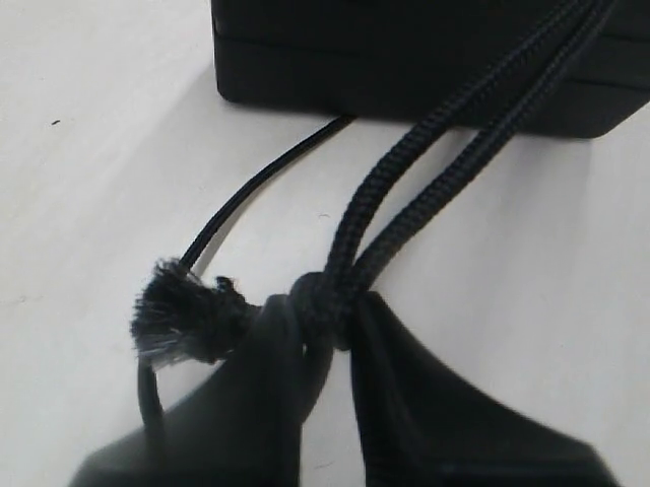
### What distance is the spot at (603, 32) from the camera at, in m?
0.250 m

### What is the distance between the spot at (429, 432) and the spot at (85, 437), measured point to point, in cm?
25.4 cm

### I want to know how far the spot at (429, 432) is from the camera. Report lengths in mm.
61 mm

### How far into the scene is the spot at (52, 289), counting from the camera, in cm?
28.1 cm

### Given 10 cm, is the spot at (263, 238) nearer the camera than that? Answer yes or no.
No

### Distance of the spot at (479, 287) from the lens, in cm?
31.5 cm

